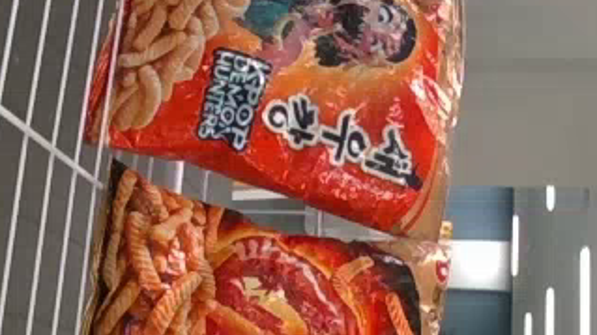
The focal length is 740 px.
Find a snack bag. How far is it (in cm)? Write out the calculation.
Location: (277, 64)
Opposite edges: (124, 7), (456, 111)
Apparent span = √((456 - 124)² + (111 - 7)²) = 348 px
Actual span ≈ 19.8 cm
Distance = focal length · actual span / apparent span = 740 · 19.8 / 348 = 42.1 cm
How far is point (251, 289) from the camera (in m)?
0.379
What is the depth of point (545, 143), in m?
1.835
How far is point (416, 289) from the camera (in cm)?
41.1
